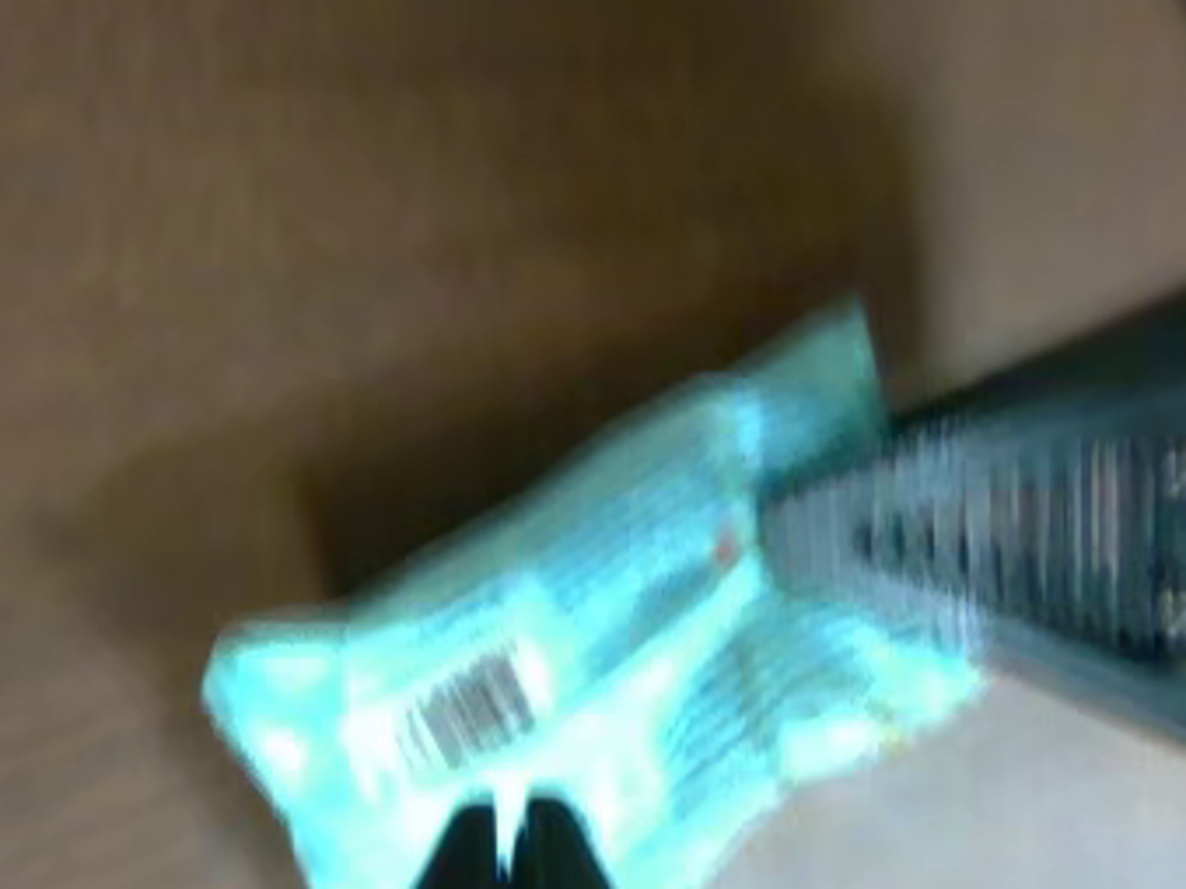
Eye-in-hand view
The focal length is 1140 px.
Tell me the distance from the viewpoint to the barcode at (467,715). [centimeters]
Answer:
Approx. 16.0 centimeters.
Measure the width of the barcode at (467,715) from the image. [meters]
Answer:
Approx. 0.012 meters.
